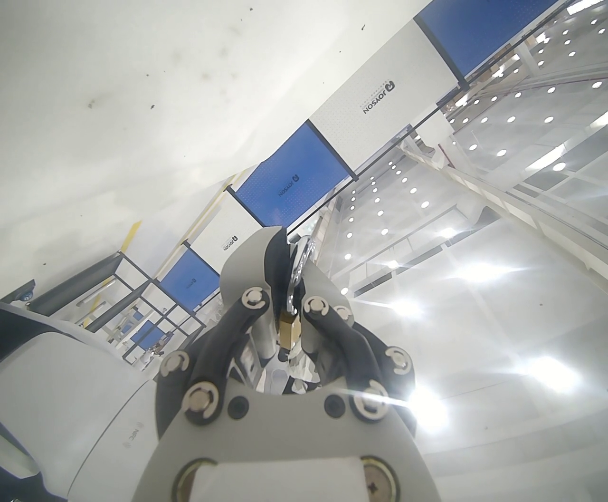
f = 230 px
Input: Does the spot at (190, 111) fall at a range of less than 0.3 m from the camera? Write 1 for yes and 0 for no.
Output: 1
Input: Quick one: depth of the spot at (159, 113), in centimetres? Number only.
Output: 13.4
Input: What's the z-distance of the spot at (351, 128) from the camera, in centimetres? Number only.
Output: 276.4
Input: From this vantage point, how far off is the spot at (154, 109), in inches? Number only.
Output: 5.0
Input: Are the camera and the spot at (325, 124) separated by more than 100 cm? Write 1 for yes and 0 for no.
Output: 1
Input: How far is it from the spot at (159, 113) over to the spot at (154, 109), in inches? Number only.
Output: 0.3
